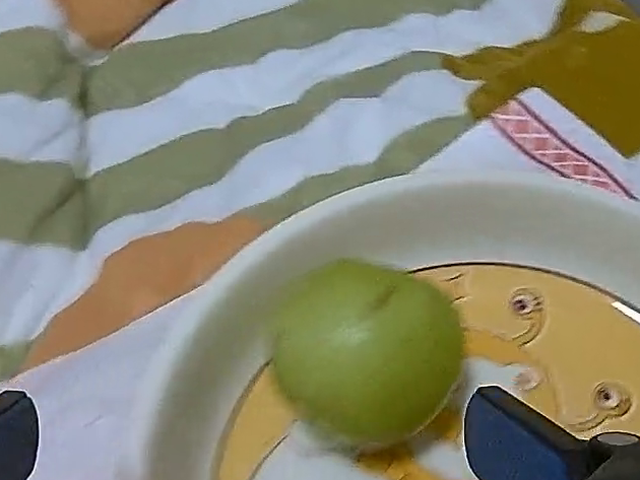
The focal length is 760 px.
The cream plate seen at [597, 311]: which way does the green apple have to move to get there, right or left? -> right
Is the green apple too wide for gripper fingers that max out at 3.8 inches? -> No
